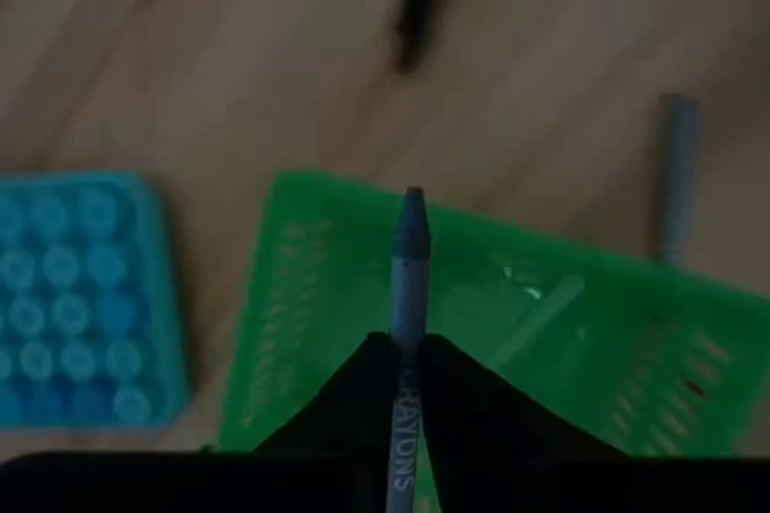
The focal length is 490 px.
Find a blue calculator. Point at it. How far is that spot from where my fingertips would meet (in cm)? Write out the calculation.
Where the fingertips would meet: at (414, 363), depth ≈ 11.0 cm
Blue calculator: at (29, 321), depth ≈ 19.7 cm
Ahead = object depth − fingertip depth = 19.7 − 11.0 = 8.7 cm
Right of the fingertips ≈ -14.7 cm
Down from the fingertips ≈ -0.2 cm
Distance = √(ahead² + right² + down²) = √(8.7² + (-14.7)² + (-0.2)²) = 17.1 cm
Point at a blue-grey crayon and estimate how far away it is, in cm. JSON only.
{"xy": [681, 146], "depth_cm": 17.7}
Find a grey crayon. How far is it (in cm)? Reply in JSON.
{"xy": [412, 242], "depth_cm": 10.0}
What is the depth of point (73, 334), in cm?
19.6
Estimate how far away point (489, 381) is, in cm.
8.2
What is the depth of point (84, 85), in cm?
20.1
